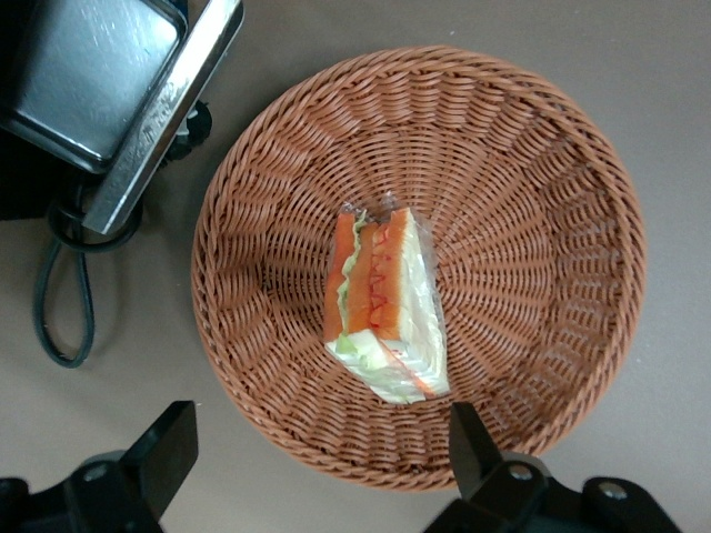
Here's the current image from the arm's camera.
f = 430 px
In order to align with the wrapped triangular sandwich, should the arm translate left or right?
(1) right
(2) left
(1) right

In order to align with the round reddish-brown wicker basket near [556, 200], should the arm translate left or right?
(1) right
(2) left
(1) right

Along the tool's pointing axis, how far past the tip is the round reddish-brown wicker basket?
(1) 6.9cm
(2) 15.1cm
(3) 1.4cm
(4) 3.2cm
(2) 15.1cm

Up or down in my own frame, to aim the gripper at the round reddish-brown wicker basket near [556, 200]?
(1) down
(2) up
(2) up

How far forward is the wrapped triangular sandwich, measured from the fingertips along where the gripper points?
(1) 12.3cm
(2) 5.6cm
(2) 5.6cm

